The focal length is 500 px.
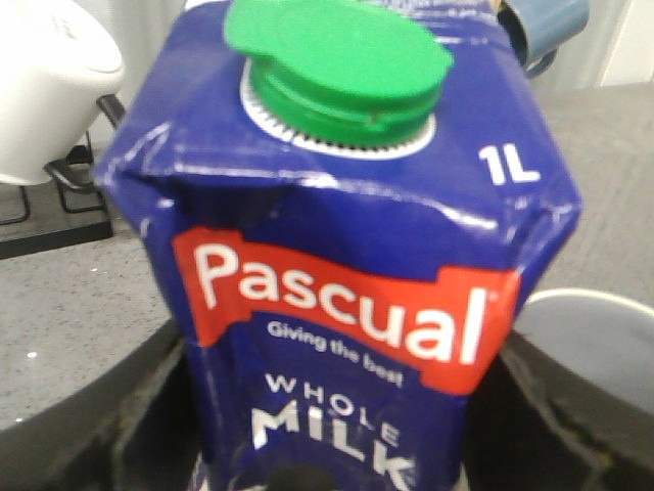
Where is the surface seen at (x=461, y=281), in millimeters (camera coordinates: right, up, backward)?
(17, -7, -65)

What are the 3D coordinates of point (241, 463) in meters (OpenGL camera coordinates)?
(-0.016, -0.044, -0.093)

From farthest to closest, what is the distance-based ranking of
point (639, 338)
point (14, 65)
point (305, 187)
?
point (14, 65) → point (639, 338) → point (305, 187)

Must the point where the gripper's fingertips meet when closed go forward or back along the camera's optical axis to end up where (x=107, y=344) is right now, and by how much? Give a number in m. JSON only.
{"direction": "forward", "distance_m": 0.157}

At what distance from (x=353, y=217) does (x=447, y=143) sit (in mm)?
18

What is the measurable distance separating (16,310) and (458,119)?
0.295 m

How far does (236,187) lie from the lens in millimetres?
64

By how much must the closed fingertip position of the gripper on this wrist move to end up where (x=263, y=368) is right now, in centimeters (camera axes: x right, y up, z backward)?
(-1.0, 0.9, 3.3)

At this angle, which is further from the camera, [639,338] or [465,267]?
[639,338]

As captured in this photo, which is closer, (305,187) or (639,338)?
(305,187)

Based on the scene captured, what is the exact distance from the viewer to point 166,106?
0.072 metres

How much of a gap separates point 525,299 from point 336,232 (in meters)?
0.027

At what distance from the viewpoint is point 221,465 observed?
0.077 meters

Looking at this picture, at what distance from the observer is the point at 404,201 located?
0.205 ft

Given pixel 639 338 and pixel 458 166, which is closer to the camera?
pixel 458 166

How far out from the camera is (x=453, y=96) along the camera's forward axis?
76 millimetres

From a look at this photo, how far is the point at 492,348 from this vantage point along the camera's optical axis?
7.2cm

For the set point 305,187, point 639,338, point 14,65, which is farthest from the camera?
point 14,65

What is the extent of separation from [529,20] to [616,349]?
12.04 inches

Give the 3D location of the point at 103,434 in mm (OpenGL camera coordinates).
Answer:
(-28, -26, -64)

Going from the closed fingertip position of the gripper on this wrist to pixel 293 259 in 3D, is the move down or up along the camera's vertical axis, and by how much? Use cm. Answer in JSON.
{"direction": "up", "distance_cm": 2.8}

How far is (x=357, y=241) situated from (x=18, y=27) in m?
0.256

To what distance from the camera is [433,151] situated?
68 millimetres

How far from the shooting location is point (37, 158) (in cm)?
29.6

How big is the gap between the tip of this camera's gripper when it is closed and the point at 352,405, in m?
0.032

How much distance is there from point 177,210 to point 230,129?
0.013 metres

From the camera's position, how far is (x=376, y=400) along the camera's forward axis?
82mm
